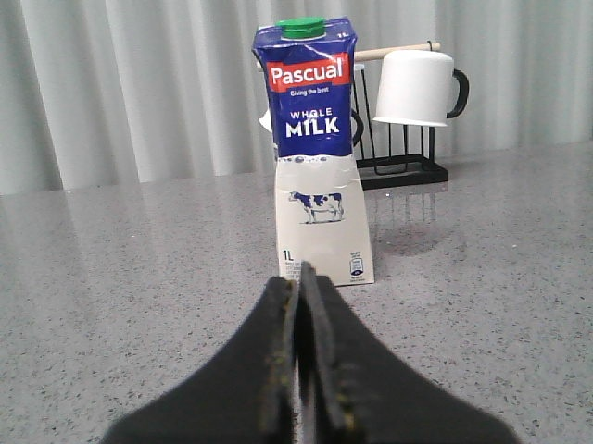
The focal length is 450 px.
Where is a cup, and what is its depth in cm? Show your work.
Pixel: (414, 85)
Opposite edges: (419, 125), (427, 51)
Span in pixels = √((427 − 419)² + (125 − 51)²) = 74 px
Physical span ≈ 8.7 cm
Depth = focal length × physical span ÷ span in pixels = 450 × 8.7 ÷ 74 = 52.9 cm
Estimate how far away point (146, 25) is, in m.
0.718
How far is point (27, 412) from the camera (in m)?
0.257
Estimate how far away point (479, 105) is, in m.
0.784
